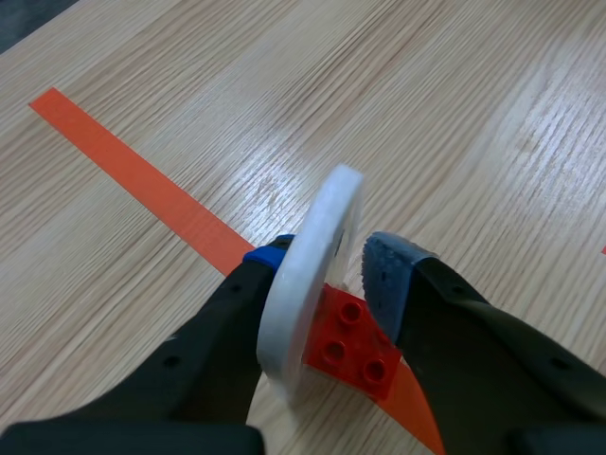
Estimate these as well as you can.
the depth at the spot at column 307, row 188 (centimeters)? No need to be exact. 19 cm.
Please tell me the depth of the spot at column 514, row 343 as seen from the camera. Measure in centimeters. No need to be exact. 8 cm.
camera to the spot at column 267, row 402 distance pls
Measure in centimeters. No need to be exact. 15 cm.
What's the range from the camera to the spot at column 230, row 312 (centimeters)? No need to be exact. 9 cm.
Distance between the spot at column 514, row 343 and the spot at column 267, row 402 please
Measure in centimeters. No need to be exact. 11 cm.
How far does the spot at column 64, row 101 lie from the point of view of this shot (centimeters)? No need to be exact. 24 cm.
